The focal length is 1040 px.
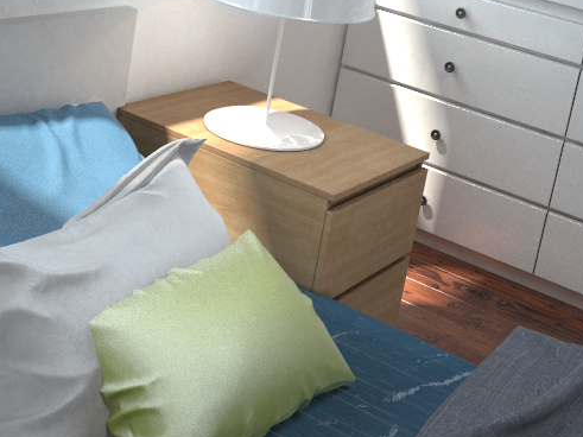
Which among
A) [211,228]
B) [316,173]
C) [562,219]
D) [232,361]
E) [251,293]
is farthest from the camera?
[562,219]

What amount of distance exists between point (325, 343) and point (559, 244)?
1.37 meters

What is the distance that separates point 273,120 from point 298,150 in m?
0.16

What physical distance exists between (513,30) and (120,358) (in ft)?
5.68

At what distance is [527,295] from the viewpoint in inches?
120

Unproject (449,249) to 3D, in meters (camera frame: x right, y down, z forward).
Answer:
(0.48, 0.09, 3.20)

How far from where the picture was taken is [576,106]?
2816mm

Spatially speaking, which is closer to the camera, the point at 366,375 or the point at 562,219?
the point at 366,375

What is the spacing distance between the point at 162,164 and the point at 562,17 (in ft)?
4.42

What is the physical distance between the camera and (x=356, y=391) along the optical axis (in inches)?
73.6

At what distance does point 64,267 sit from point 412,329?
1.35 metres

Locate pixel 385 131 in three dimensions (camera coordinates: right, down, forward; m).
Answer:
(0.29, -0.27, 3.18)

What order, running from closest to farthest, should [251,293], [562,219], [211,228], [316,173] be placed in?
[251,293] < [211,228] < [316,173] < [562,219]

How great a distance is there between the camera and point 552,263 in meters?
2.98

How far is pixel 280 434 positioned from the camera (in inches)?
68.0

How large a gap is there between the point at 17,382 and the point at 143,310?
7.8 inches

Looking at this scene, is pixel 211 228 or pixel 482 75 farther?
pixel 482 75

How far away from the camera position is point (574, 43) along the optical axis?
277 cm

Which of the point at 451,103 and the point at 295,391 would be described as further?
the point at 451,103

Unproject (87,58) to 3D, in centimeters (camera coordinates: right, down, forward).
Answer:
(-44, -34, 223)

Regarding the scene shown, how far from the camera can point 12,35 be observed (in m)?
2.03

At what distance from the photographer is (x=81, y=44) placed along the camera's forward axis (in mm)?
2202

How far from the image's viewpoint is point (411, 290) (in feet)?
9.67
